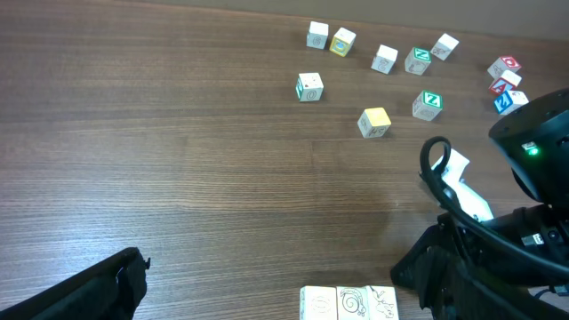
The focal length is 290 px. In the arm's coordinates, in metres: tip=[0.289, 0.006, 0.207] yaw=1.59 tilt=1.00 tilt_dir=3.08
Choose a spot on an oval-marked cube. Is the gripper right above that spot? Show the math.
Oval-marked cube: at (428, 103)
Where the gripper would land: (255, 308)
Offset right in the image: about 0.235 m
Offset up in the image: about 0.273 m
Image right, in the arm's axes = (cos(yaw), sin(yaw)) = (cos(1.59), sin(1.59)) = (-0.019, 1.000)
Image up, in the arm's axes = (-sin(yaw), cos(yaw)) = (-1.000, -0.019)
Move = offset right * image right + offset up * image up = 0.235 * (-0.019, 1.000) + 0.273 * (-1.000, -0.019) = (-0.277, 0.230) m
Target = tip + move = (0.289, 0.006) + (-0.277, 0.230) = (0.012, 0.236) m
Length of the move = sqrt((-0.277)^2 + 0.230^2) = 0.360 m
Lined up (within 0.02 m)? 0.360 >= 0.02, so no
